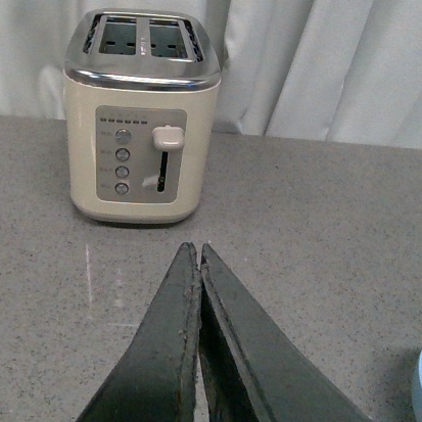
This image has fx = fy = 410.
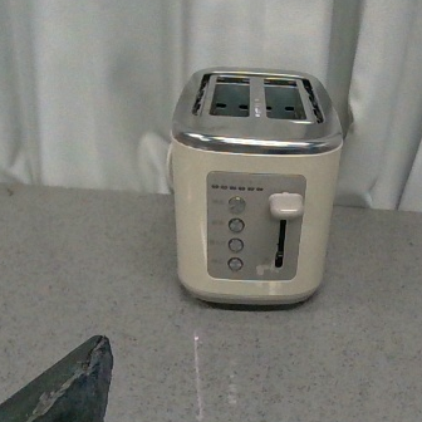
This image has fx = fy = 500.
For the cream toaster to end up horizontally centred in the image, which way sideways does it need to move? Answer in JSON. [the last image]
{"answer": "left"}
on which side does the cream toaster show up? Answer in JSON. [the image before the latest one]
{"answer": "left"}
